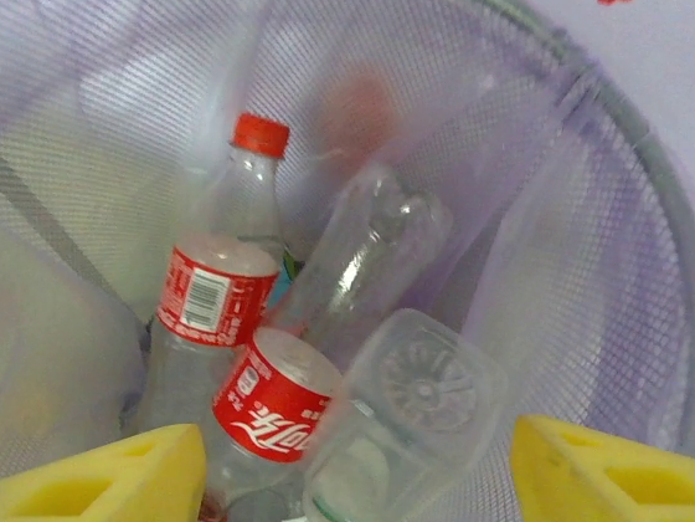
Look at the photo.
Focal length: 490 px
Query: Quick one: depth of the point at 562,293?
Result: I'd say 179 millimeters.
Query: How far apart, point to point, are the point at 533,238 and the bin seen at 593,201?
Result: Around 32 millimeters.
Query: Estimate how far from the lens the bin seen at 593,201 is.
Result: Somewhere near 175 millimeters.
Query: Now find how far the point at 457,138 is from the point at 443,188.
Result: About 30 millimeters, straight-line.
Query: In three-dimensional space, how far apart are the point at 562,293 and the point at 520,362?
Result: It's about 30 millimeters.
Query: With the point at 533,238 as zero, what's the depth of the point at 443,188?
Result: About 52 millimeters further away.
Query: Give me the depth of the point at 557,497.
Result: It's about 74 millimeters away.
